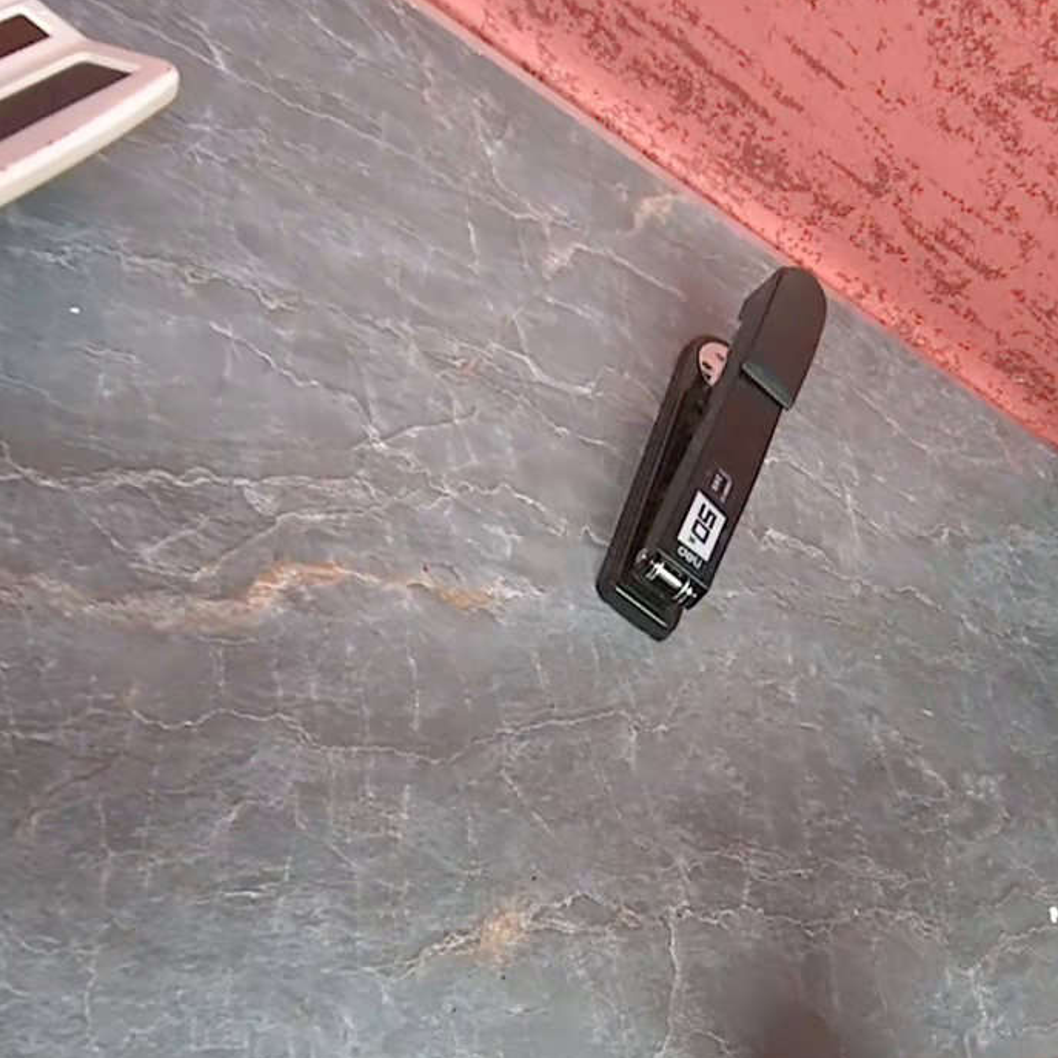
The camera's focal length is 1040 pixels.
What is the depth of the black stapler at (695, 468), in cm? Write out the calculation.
Real span ≈ 14.6 cm
Edges: (627, 618), (787, 268)
Apparent span = √((787 - 627)² + (618 - 268)²) = 385 px
Distance from the camera = focal length · real span / apparent span = 1040 · 14.6 / 385 = 39.4 cm
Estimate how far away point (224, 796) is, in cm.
26.7
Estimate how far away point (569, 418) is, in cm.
39.3
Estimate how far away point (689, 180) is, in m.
0.503
